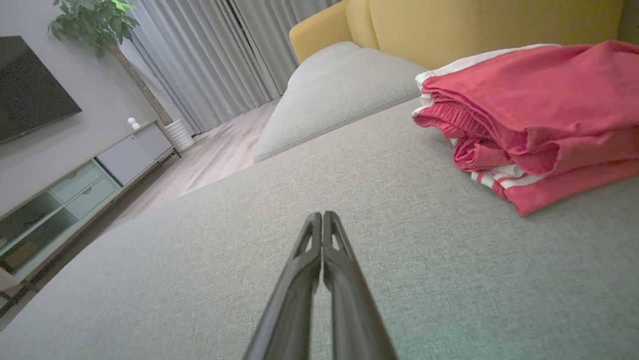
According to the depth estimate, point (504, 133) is 0.167 m from the camera.
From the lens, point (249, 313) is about 0.198 m away.
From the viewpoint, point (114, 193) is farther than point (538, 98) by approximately 1.891 m.
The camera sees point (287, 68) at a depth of 3.461 m.
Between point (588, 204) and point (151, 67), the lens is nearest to point (588, 204).
